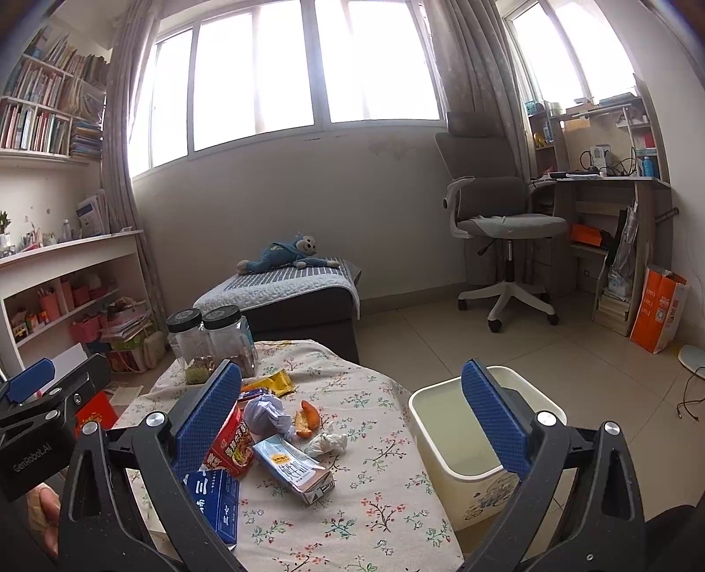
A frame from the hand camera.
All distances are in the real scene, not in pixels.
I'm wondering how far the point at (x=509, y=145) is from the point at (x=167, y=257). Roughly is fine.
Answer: about 212cm
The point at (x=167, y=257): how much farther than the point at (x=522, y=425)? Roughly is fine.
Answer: about 125cm
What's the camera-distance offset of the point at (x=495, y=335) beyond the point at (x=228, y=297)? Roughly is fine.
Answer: about 23cm
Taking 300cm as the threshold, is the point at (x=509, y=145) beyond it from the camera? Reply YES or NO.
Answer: NO
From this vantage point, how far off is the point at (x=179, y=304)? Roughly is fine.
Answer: about 139cm
